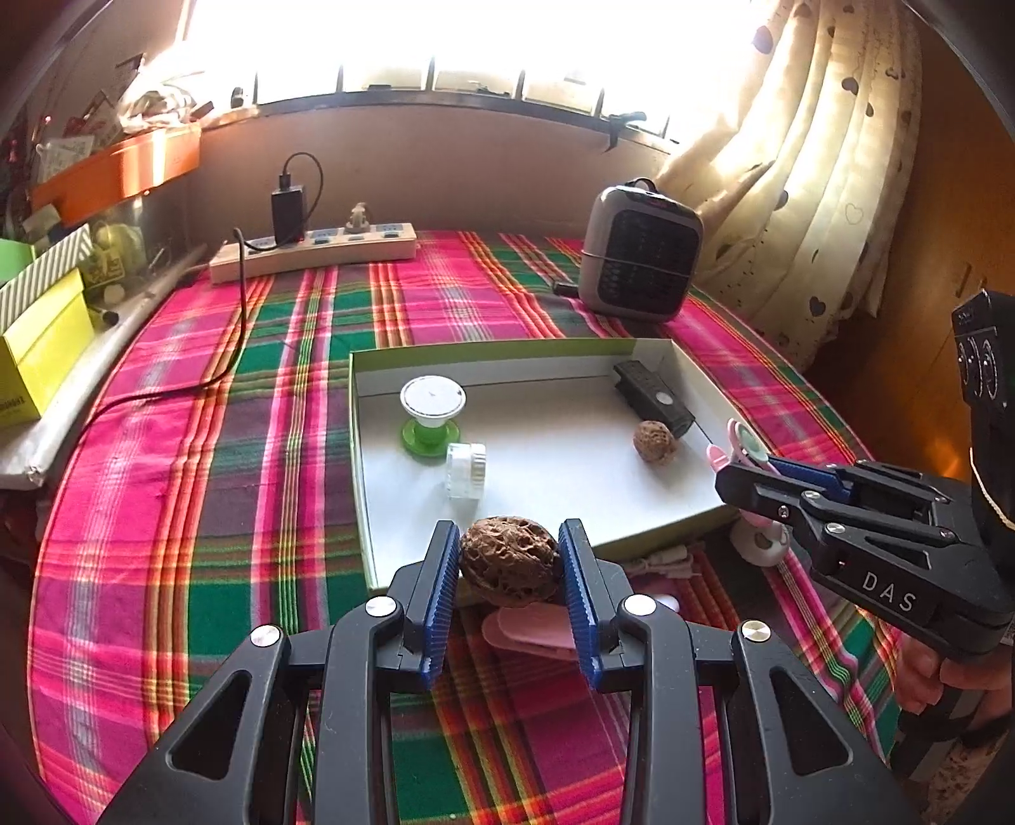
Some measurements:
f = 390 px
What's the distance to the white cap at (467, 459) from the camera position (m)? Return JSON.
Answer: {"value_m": 0.180}
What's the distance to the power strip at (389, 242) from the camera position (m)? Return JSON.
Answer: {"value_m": 0.390}
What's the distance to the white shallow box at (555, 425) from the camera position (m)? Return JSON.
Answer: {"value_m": 0.245}
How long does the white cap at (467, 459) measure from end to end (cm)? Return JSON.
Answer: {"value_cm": 2.6}
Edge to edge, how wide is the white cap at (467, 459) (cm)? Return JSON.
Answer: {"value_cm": 1.8}
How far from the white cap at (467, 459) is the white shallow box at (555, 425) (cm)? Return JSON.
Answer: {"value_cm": 8.3}
